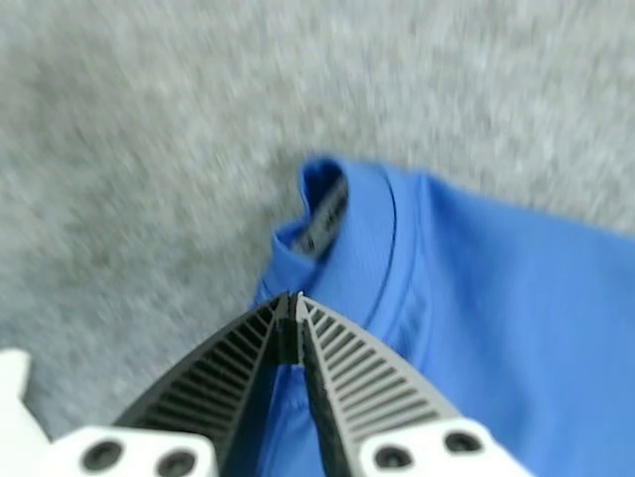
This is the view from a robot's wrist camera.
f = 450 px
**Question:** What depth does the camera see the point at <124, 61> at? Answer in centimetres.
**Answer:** 16.1

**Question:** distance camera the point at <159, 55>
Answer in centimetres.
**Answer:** 16.1

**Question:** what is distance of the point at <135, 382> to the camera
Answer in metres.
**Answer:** 0.150

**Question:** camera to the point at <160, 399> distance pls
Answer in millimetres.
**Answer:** 88

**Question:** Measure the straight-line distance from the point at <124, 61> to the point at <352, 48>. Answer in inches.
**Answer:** 3.2

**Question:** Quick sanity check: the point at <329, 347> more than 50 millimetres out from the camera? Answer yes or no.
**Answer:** Yes

